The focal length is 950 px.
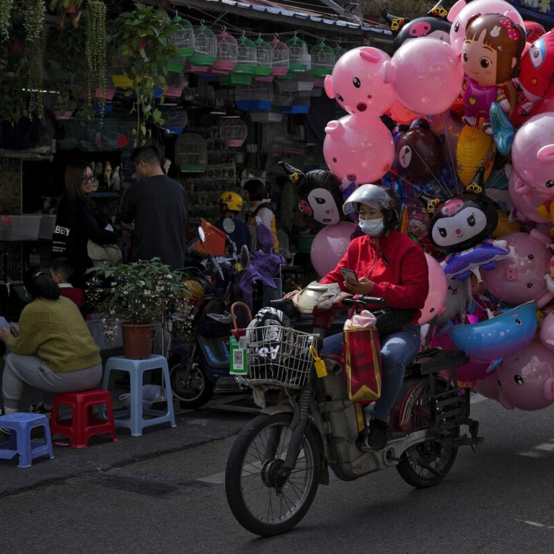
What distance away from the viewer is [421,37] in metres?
7.52

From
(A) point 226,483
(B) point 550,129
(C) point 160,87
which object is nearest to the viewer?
(A) point 226,483

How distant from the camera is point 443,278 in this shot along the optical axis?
6824 millimetres

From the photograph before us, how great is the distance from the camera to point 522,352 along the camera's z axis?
6672mm

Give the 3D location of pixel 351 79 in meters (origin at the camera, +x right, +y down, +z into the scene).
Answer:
(0.57, -1.52, 7.26)

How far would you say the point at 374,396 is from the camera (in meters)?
5.34

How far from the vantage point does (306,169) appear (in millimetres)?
14492

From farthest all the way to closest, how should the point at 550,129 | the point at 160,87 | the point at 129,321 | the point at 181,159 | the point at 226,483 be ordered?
the point at 181,159
the point at 160,87
the point at 129,321
the point at 550,129
the point at 226,483

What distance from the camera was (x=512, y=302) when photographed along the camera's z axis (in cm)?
679

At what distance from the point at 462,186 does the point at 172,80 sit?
470 cm

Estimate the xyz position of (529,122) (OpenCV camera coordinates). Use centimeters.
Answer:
(170, -104, 638)

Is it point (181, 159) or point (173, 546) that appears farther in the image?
point (181, 159)

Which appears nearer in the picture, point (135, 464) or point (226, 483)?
point (226, 483)

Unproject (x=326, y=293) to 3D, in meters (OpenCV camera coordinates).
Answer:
(0.28, 0.09, 5.33)

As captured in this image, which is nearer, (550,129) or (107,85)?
(550,129)

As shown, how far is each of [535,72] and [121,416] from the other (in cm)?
428

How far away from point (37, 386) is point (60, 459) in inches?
23.5

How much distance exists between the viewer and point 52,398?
8.16 m

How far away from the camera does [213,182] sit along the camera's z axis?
1311 cm

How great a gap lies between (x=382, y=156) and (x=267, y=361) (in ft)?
9.00

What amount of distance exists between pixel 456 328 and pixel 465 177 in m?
1.16

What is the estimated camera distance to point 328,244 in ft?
25.9

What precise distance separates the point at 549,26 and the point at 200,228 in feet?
41.7
